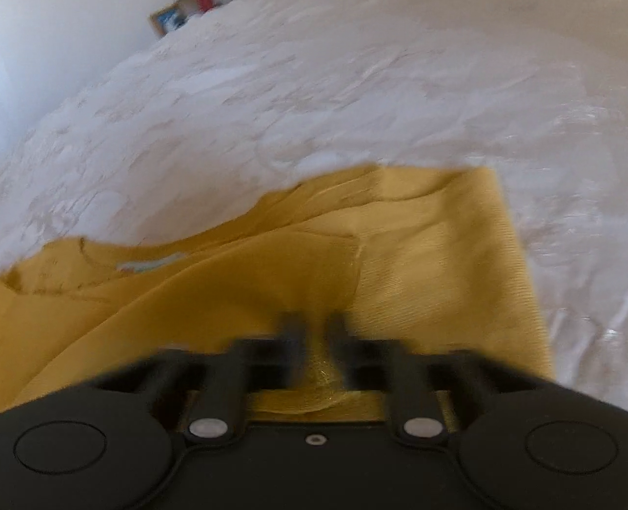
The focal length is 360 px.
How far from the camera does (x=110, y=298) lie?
185 mm

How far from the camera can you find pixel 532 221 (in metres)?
0.157

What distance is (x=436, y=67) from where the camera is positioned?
282mm

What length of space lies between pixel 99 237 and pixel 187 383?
0.207 m

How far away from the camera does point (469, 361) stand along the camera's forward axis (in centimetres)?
8.0

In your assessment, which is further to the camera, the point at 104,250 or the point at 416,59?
the point at 416,59

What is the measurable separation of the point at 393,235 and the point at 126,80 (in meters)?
0.612

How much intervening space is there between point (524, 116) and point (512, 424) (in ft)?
0.757

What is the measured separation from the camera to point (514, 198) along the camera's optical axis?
169mm

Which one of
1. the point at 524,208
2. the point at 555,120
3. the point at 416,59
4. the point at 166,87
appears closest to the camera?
the point at 524,208

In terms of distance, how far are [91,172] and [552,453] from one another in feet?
1.339

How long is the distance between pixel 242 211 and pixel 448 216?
0.115 meters

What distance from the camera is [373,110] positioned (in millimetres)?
254

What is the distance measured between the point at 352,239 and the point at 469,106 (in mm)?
155

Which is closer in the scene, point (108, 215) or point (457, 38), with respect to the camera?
point (108, 215)

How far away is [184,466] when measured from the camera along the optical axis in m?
0.047

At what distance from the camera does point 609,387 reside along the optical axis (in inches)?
3.83

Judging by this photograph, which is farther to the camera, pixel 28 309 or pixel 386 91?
pixel 386 91

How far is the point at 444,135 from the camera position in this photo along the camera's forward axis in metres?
0.214

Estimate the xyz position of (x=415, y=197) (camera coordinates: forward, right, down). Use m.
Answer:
(0.176, 0.052, -0.029)

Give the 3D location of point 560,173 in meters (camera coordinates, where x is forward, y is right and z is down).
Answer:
(0.170, 0.143, -0.046)

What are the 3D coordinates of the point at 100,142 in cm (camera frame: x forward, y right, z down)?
(37.3, -26.5, -13.6)

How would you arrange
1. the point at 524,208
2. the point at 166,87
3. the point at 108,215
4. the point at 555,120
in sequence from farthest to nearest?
the point at 166,87 → the point at 108,215 → the point at 555,120 → the point at 524,208
